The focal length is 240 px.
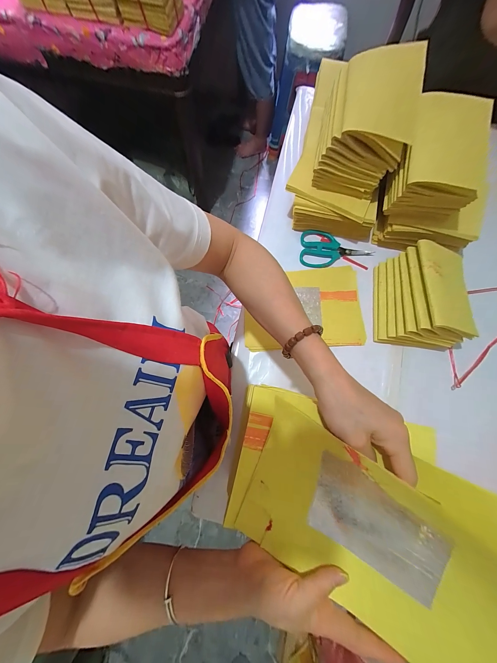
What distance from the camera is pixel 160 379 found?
174mm

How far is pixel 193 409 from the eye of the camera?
20.9cm

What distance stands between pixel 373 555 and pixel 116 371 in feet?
0.884

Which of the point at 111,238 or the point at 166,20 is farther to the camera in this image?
the point at 166,20

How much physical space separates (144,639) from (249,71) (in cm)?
280.7

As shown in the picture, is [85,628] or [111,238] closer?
[111,238]

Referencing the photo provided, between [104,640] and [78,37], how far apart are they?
150.2cm

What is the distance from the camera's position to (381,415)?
0.206 meters

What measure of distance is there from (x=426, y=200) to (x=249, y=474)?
0.502 m

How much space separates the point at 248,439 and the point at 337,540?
12.5 cm

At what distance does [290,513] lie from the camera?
0.820 feet

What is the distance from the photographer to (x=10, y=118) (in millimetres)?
118

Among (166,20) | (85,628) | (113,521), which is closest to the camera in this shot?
(113,521)

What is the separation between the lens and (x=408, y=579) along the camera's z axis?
0.639 feet

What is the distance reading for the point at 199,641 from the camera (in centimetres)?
109.4

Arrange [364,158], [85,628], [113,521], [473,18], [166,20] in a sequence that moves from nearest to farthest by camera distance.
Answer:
1. [113,521]
2. [85,628]
3. [364,158]
4. [473,18]
5. [166,20]

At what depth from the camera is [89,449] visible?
146 mm

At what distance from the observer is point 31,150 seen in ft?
0.406

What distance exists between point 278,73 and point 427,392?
5.668ft

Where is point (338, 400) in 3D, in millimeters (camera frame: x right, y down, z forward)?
(81, 61, 212)

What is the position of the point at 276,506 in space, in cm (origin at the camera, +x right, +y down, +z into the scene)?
(3.0, 18.9, 25.5)

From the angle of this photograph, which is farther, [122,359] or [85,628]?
[85,628]

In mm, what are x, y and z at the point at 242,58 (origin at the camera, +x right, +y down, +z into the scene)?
(-29, -1368, 1184)
